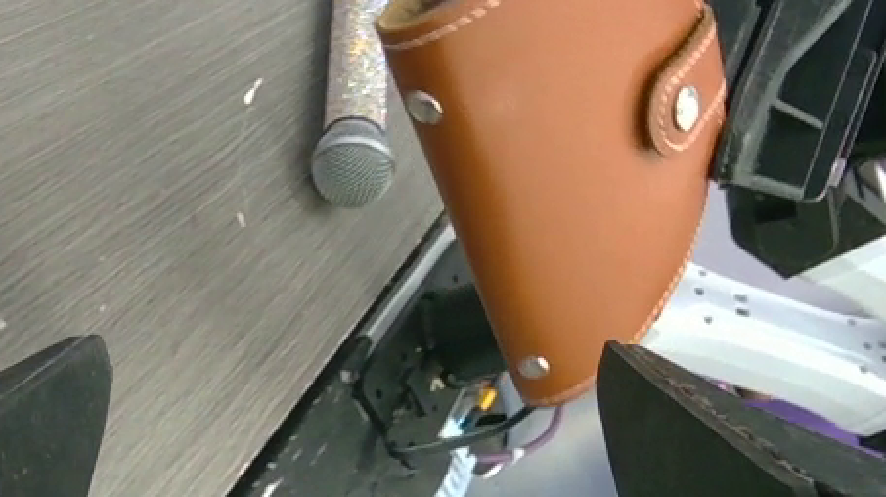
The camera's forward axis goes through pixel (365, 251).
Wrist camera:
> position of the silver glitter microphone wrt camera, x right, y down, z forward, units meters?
(-0.009, -0.051, 0.506)
